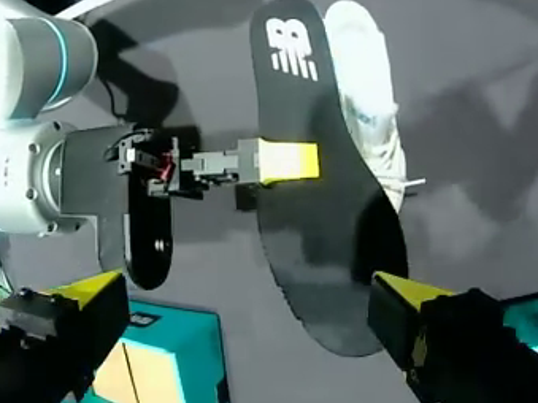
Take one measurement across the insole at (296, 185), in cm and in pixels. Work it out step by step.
Physical size ≈ 7.2 cm
Opposite edges: (257, 198), (364, 163)
Apparent size = √((364 − 257)² + (198 − 163)²) = 113 px
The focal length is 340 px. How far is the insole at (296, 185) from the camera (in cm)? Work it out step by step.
Distance = focal length × physical size ÷ apparent size = 340 × 7.2 ÷ 113 = 21.7 cm
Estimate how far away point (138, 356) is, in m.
0.543
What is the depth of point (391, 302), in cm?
9.6
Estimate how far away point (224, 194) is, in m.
0.509
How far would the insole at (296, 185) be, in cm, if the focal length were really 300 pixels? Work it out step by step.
Distance = focal length × physical size ÷ apparent size = 300 × 7.2 ÷ 113 = 19.1 cm
